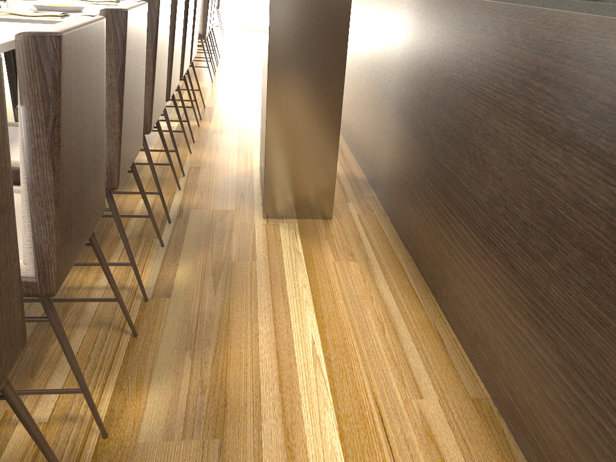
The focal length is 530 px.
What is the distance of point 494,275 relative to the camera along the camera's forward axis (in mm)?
1439

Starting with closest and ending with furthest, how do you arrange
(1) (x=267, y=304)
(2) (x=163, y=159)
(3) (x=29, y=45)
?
(3) (x=29, y=45)
(1) (x=267, y=304)
(2) (x=163, y=159)

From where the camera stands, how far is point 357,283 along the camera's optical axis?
1.94 meters

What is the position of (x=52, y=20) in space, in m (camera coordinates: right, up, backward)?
(-1.12, 0.83, -2.34)

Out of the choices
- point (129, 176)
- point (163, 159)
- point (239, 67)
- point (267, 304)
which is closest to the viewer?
point (267, 304)

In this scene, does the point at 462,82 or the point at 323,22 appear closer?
the point at 462,82

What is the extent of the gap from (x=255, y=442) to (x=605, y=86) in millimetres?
1072

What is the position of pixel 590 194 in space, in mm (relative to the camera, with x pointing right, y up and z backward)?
(554, 29, -1045)

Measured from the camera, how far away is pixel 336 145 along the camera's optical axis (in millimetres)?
2288

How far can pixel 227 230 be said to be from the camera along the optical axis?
7.43ft

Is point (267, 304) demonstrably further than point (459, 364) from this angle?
Yes

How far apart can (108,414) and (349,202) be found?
5.19 ft

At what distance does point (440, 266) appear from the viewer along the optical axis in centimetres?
183

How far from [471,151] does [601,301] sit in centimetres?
68

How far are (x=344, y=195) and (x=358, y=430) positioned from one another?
5.01 feet

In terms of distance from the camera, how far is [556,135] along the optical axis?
1.16 m

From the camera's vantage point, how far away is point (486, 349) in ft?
4.85

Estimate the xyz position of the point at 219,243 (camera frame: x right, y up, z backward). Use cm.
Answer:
(-36, -14, -215)

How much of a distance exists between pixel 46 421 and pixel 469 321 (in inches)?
45.9

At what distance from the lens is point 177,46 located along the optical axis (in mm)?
2673

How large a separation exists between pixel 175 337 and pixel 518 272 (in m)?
0.99

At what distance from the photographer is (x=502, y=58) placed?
1414 millimetres

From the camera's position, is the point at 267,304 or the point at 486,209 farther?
the point at 267,304
